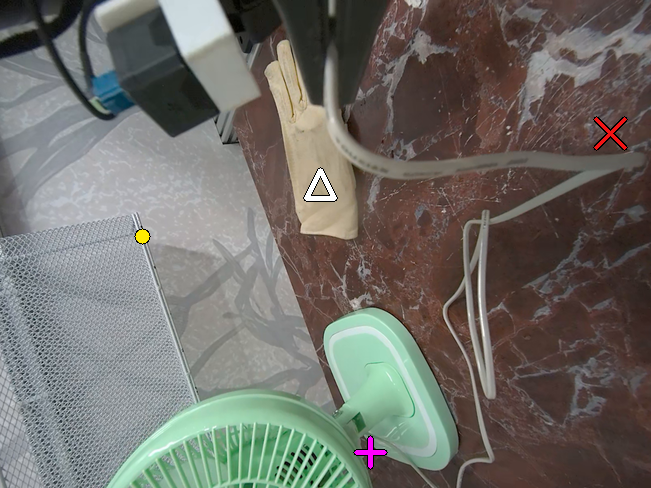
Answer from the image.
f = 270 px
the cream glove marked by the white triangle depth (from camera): 364 mm
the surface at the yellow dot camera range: 391 mm
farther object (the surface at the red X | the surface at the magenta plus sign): the surface at the magenta plus sign
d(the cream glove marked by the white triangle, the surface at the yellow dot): 258 mm
